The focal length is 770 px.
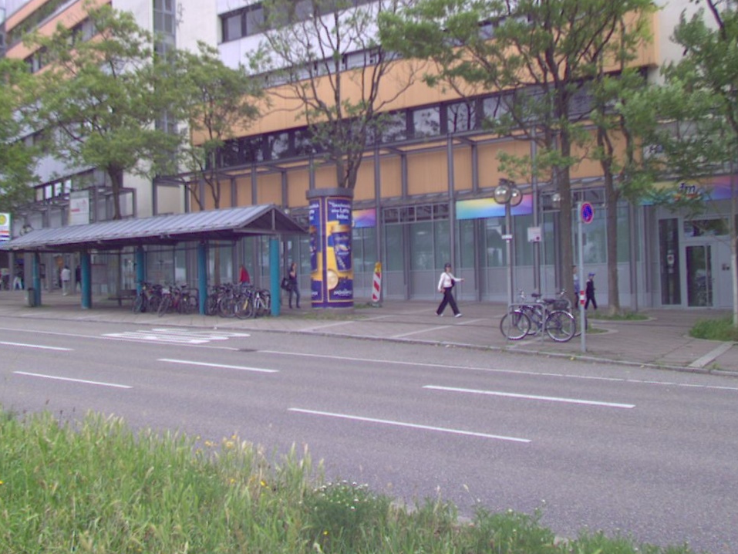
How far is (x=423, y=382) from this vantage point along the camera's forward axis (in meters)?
12.1

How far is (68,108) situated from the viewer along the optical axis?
30.3 meters

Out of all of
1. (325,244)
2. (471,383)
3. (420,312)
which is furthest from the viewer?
(420,312)

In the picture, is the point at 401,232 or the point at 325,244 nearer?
the point at 325,244

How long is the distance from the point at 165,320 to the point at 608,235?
14.8m

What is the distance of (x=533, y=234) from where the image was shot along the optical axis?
28.0 metres

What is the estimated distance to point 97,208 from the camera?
4090 centimetres

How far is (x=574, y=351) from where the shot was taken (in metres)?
16.0

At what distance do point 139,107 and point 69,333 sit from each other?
1368 centimetres

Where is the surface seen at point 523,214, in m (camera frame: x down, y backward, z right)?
(-2.20, -28.37, 5.60)

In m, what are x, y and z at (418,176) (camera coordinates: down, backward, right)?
(-4.23, -33.39, 2.12)

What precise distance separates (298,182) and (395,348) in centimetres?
2021

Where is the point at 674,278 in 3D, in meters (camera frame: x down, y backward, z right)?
(0.05, -30.47, 11.80)

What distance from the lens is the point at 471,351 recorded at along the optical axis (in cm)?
1713

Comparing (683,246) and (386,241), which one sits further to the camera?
(386,241)

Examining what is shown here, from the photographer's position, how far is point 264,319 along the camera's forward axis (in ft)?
83.2

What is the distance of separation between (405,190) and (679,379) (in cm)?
2170

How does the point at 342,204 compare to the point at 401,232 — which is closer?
the point at 342,204

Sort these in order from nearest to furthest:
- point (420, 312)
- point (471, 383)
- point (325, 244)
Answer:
point (471, 383)
point (325, 244)
point (420, 312)

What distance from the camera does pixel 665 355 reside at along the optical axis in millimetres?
15319

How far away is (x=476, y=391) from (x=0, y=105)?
99.1ft

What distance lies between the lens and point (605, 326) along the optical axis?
21982 mm

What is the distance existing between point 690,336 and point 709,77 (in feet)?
19.2
